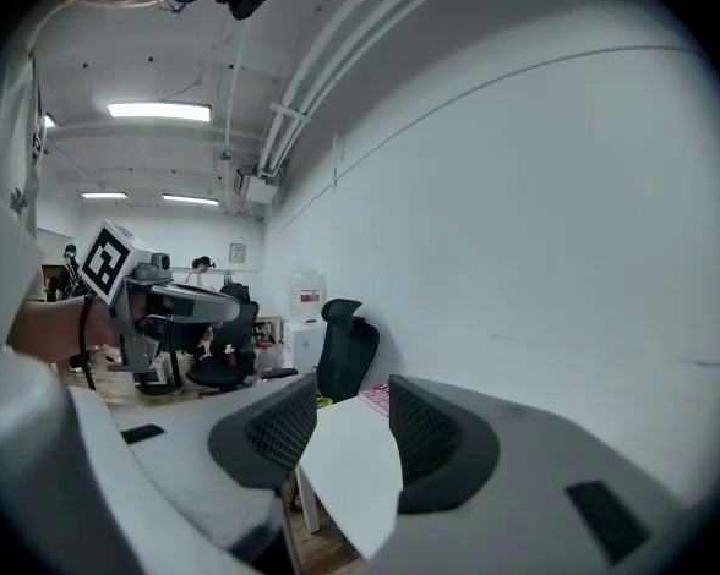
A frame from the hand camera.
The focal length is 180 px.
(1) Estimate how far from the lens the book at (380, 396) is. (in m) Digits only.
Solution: 0.67
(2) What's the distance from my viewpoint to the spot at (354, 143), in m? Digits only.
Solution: 1.31
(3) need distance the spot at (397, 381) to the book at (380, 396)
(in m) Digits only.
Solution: 0.68
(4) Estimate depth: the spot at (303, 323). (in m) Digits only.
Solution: 1.55
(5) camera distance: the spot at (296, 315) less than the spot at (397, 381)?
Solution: no
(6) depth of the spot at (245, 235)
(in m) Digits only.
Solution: 4.73
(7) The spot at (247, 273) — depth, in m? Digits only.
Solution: 4.84
